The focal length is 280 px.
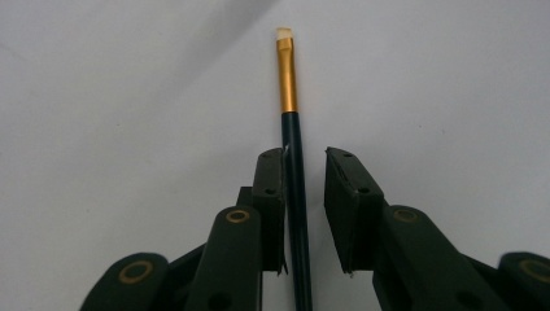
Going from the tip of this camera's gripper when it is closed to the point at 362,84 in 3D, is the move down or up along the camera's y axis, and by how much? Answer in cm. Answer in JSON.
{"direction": "up", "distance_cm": 3.9}

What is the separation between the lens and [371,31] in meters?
0.13

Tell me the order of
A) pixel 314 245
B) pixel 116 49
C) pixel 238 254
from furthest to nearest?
pixel 116 49, pixel 314 245, pixel 238 254

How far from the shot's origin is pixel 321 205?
106 mm

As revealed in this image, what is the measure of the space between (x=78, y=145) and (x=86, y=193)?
0.86 inches

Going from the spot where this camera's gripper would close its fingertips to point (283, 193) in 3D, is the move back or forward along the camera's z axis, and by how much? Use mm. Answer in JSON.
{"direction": "back", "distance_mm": 34}

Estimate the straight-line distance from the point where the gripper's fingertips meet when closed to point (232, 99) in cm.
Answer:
4.5

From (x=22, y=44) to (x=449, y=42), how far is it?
0.20 meters

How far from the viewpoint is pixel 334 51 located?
12.9cm

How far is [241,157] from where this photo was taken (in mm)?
120

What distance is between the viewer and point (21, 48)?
0.13 m

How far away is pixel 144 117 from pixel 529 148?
167mm

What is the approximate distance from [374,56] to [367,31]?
0.042 feet

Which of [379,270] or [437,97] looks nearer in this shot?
[379,270]

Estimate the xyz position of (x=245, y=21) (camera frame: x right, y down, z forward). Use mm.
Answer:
(-14, -64, 133)

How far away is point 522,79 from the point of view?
0.12 meters

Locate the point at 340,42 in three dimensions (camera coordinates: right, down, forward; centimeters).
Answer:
(3.0, -5.3, 13.0)

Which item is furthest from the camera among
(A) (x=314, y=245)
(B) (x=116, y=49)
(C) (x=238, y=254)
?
(B) (x=116, y=49)

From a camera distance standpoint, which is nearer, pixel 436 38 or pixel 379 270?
pixel 379 270

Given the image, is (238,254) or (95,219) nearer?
(238,254)

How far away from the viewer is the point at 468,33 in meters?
0.13

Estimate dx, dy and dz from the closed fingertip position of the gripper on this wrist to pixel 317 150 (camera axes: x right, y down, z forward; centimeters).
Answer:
(0.8, -0.9, 0.7)

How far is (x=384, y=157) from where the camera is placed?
0.12 m

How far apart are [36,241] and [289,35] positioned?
0.458ft

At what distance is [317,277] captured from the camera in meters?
0.11

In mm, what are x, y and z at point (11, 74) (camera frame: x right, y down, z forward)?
(-123, -38, 130)
